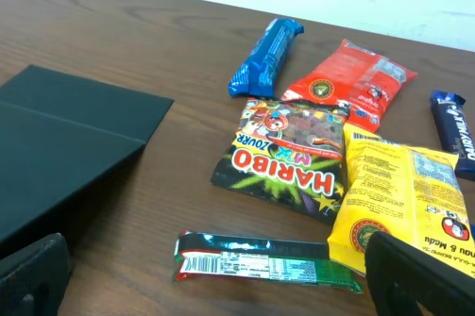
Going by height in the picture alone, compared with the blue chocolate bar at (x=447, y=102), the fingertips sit lower.
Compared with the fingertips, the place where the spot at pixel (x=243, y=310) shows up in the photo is lower.
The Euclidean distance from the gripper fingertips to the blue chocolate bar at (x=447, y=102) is 41 centimetres.
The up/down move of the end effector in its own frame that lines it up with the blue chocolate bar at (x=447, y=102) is 4 centimetres down.
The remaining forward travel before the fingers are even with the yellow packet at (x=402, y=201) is 13 centimetres.
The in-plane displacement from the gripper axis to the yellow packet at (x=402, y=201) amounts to 15 centimetres to the right and 7 centimetres down.
